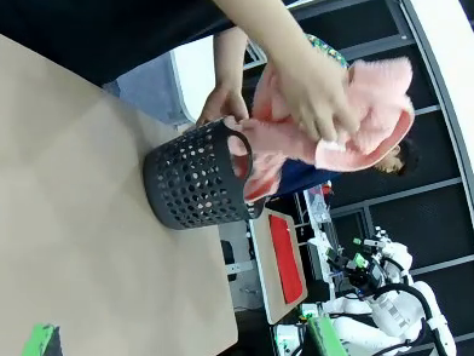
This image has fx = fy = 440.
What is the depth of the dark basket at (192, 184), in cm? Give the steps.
Real span ≈ 19.7 cm
Opposite edges: (189, 132), (210, 224)
Apparent span = √((210 − 189)² + (224 − 132)²) = 94 px
Distance from the camera = focal length × real span / apparent span = 440 × 19.7 / 94 = 92.2 cm
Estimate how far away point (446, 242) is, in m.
3.573
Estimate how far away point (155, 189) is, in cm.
90.9
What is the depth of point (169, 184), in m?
0.892
